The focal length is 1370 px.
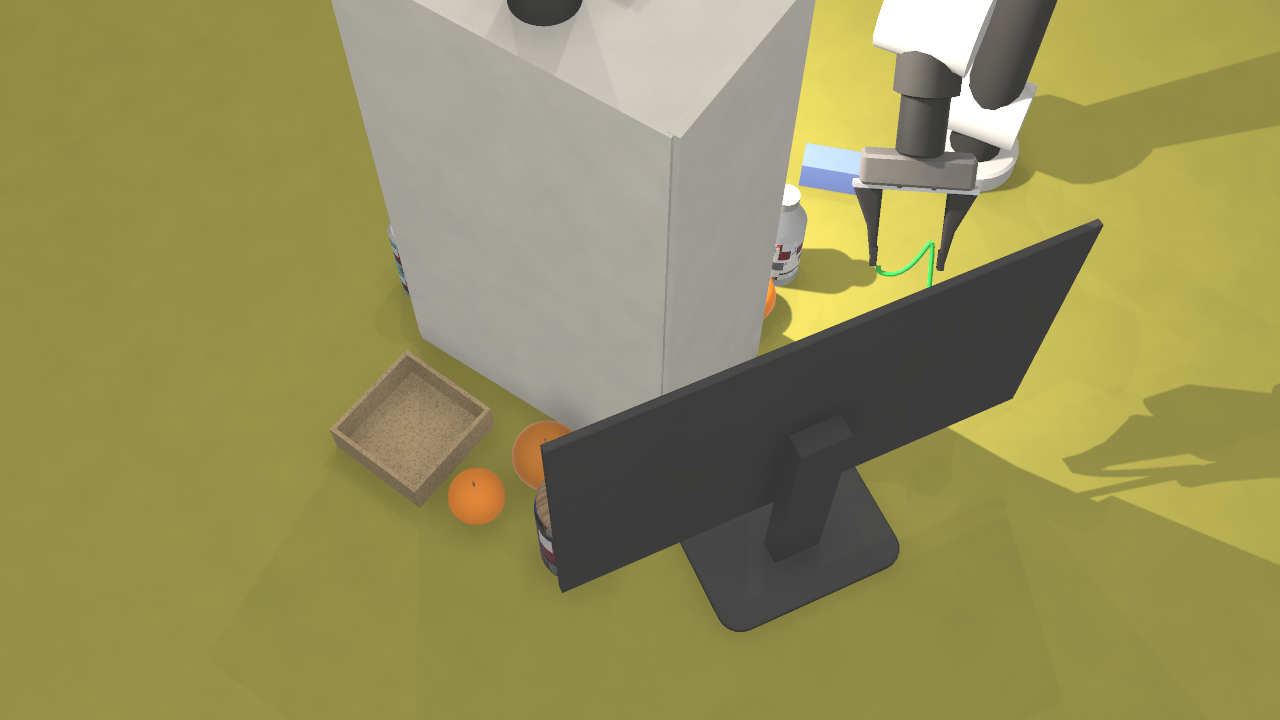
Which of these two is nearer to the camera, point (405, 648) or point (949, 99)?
point (949, 99)

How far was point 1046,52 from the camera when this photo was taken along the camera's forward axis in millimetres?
1870

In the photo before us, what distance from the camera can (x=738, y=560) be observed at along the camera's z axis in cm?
149.7

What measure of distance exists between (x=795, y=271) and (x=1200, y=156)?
57.5 cm

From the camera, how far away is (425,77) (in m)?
1.157

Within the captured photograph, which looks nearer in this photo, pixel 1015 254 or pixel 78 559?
pixel 1015 254

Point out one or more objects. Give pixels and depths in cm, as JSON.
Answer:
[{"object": "tray", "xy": [413, 428], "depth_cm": 158.1}, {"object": "box", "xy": [830, 168], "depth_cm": 171.8}]

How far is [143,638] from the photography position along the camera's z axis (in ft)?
4.791

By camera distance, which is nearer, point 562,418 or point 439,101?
point 439,101

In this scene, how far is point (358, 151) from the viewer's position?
5.842 feet

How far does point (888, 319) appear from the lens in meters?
1.154

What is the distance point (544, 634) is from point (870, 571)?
1.184 feet

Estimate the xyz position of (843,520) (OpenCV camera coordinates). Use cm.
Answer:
(22.7, 17.9, 152.0)

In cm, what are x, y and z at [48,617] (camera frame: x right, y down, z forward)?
(-63.7, 27.7, 147.1)

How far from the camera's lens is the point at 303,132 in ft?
5.891

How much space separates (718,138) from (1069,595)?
718 mm

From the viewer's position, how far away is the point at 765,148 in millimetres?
1216

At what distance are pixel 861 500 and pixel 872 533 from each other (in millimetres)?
41
